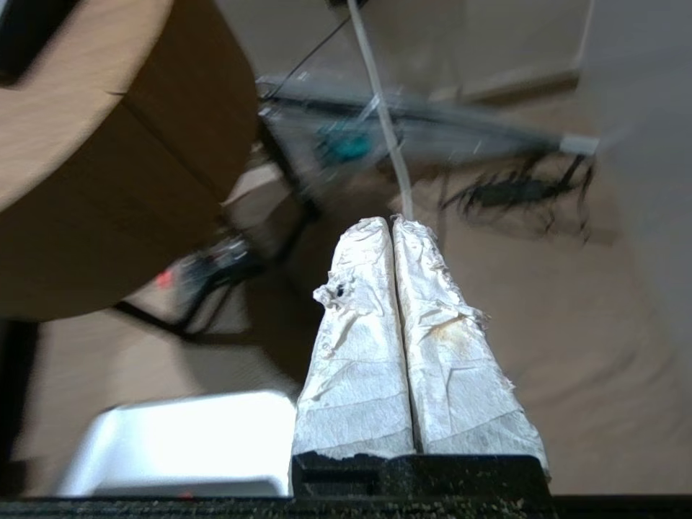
Prompt: Determine whether the spot at column 444, row 321 is located at a distance greater than 1 in from the camera. (Y/N)
Response: Y

Prompt: in the picture how much farther away the spot at column 494, row 78 is than the spot at column 623, row 377
(Unit: inches)
Response: 6.7 in

Prompt: Is the spot at column 82, row 385 less than 18 in out from the lens? (Y/N)
Response: N

Prompt: The spot at column 200, row 334: how much farther than the spot at column 128, row 205? (Unit: inches)
Response: 21.1 in

Prompt: The spot at column 128, row 205 and the spot at column 623, row 377: distance? (Unit: inches)
Response: 26.9 in

Prompt: Work out how far the spot at column 444, row 321 is from the spot at column 82, row 385. (Unit: inches)
Response: 41.3 in

